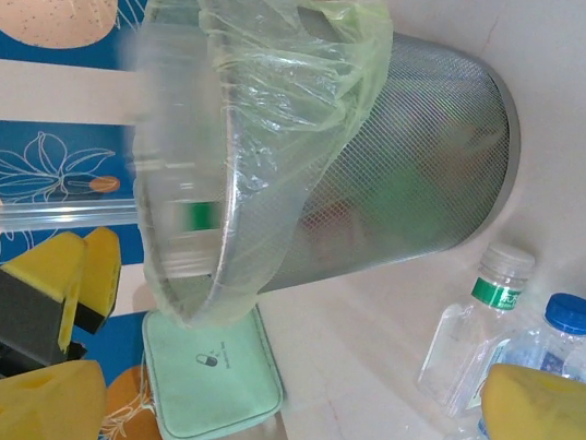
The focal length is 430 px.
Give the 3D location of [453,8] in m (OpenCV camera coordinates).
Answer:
(0.160, -0.212, 0.432)

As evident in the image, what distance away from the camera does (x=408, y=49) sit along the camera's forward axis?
33.6 cm

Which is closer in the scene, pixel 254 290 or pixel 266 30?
pixel 266 30

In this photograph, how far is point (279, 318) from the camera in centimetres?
80.6

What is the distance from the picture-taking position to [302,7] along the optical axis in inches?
9.85

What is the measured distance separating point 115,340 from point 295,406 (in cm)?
37.5

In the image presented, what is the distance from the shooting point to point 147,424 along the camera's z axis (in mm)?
786

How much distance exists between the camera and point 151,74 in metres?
0.410

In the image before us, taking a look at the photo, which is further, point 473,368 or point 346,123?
point 473,368

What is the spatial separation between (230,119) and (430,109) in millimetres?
169

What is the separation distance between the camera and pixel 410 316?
0.507 m

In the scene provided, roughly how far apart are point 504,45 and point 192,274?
1.153 feet

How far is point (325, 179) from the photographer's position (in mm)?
263

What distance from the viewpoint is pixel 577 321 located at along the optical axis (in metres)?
0.308

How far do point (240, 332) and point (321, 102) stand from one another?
67.2 centimetres

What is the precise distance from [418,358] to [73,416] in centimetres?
47.7

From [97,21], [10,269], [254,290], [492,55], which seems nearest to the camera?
[10,269]

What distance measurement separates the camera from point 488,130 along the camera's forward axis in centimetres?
35.4

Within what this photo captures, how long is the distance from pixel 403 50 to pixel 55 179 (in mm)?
730

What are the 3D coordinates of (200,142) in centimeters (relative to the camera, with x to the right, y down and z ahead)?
(-9.9, -8.3, 46.0)

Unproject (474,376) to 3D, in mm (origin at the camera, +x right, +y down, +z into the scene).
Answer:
(158, 137, 372)

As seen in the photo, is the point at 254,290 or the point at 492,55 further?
the point at 492,55

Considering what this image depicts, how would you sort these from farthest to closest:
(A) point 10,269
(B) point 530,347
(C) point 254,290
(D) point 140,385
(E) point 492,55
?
1. (D) point 140,385
2. (E) point 492,55
3. (B) point 530,347
4. (C) point 254,290
5. (A) point 10,269
